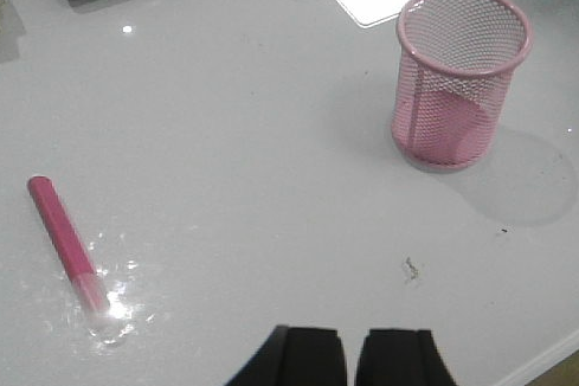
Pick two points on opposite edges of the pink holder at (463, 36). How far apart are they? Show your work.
True size ~ 7.6 cm
Edge pixels: (401, 54), (504, 97)
Size in pixels = sqrt((504 - 401)**2 + (97 - 54)**2) = 112 px
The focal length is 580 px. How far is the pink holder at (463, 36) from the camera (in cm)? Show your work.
Depth = focal length * true size / size in pixels = 580 * 7.6 / 112 = 39.4 cm
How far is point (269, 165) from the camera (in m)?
0.45
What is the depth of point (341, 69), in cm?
50.3
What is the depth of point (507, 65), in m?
0.36
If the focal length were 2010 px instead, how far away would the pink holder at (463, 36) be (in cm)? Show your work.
Depth = focal length * true size / size in pixels = 2010 * 7.6 / 112 = 136.4 cm
